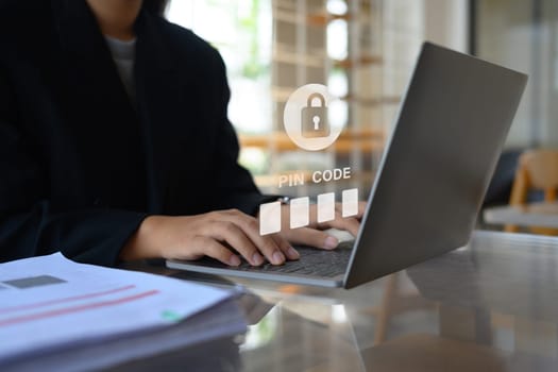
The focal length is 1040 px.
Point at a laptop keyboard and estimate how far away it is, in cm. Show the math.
Position in the image: (310, 263)
Edge pixels: (233, 268), (350, 257)
Span in pixels = sqrt((350 - 233)^2 + (268 - 257)^2) = 118 px
Physical span ≈ 14.1 cm
Distance = focal length * physical span / span in pixels = 1040 * 14.1 / 118 = 124.3 cm
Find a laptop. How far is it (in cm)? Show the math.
Position in the image: (416, 176)
Edge pixels: (314, 282), (514, 71)
Span in pixels = sqrt((514 - 314)^2 + (282 - 71)^2) = 291 px
Physical span ≈ 33.0 cm
Distance = focal length * physical span / span in pixels = 1040 * 33.0 / 291 = 117.9 cm
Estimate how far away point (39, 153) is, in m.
1.567
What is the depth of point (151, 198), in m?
1.701
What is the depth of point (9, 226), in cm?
139.8
